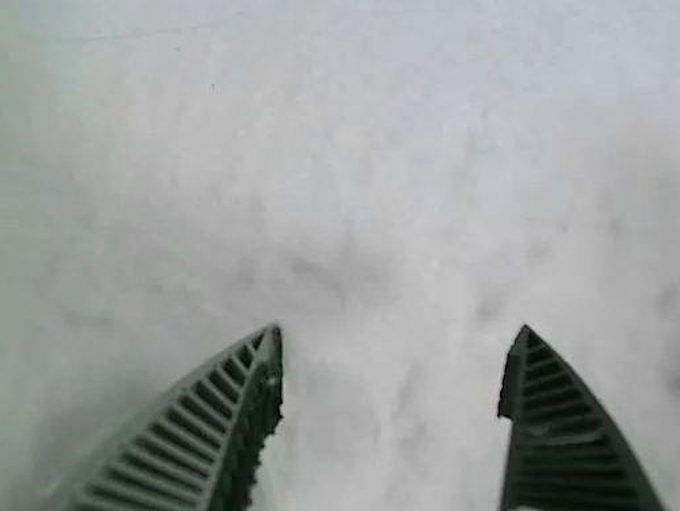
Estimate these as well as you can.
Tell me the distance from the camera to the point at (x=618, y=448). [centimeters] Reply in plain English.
9.2 cm, roughly.
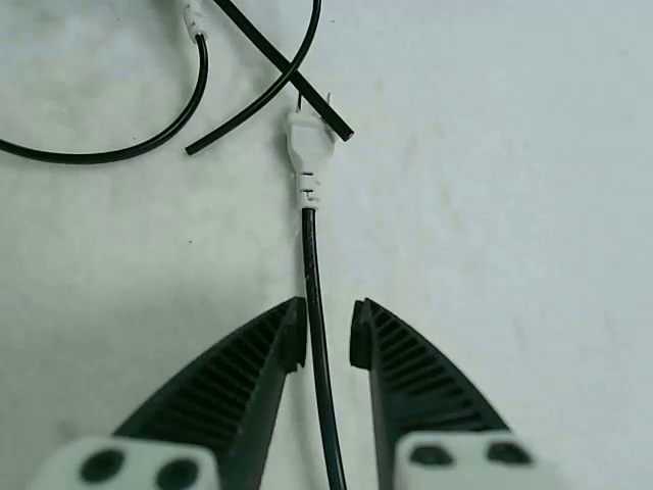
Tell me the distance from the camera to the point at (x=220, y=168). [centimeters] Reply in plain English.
18.3 cm, roughly.
